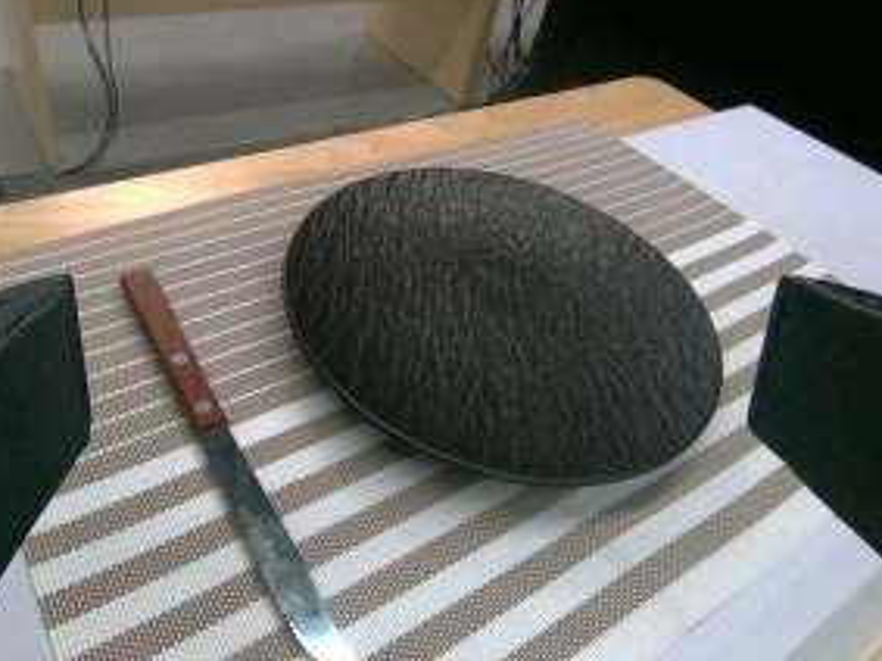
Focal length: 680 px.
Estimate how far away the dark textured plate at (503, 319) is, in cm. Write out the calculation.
Real span ≈ 20.2 cm
Opposite edges: (290, 240), (713, 409)
Apparent span = √((713 - 290)² + (409 - 240)²) = 456 px
Distance from the camera = focal length × real span / apparent span = 680 × 20.2 / 456 = 30.1 cm
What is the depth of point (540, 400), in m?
0.293
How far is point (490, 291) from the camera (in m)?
0.346
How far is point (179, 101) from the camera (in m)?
1.778
